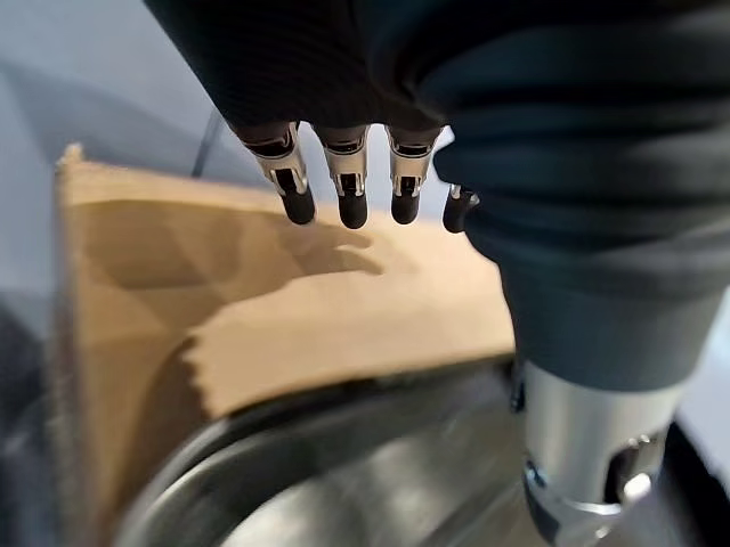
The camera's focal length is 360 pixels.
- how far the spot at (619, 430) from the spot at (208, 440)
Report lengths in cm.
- 11.2cm
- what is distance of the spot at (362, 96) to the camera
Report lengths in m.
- 0.078m
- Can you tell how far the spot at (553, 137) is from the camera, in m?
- 0.048m
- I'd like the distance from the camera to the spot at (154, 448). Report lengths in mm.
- 116mm
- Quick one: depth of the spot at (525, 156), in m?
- 0.052m
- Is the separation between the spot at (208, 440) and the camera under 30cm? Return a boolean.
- true
